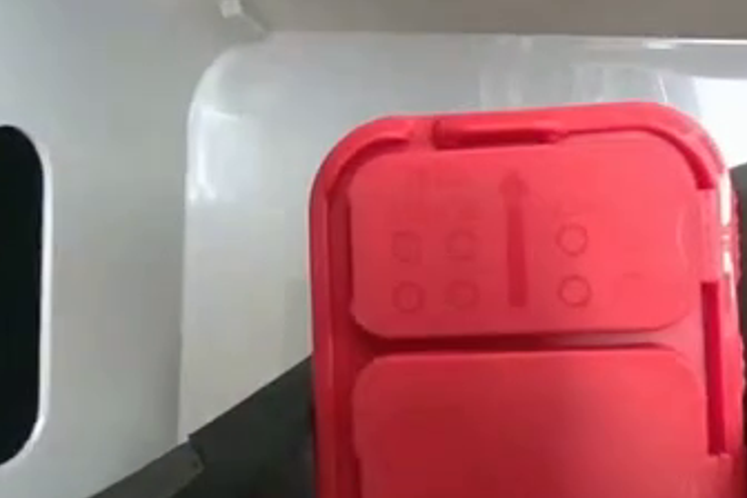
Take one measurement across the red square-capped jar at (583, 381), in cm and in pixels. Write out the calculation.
True span: about 4.7 cm
Endpoints: (313, 391), (742, 376)
Span in the image = sqrt((742 - 313)^2 + (391 - 376)^2) = 429 px
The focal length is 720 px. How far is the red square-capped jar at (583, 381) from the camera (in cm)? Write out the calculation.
Distance = focal length * true span / span in the image = 720 * 4.7 / 429 = 7.9 cm
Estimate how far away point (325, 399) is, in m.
0.080
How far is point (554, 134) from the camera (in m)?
0.079
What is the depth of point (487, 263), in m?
0.078
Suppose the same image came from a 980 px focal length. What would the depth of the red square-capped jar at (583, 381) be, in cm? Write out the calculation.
Distance = focal length * true span / span in the image = 980 * 4.7 / 429 = 10.7 cm
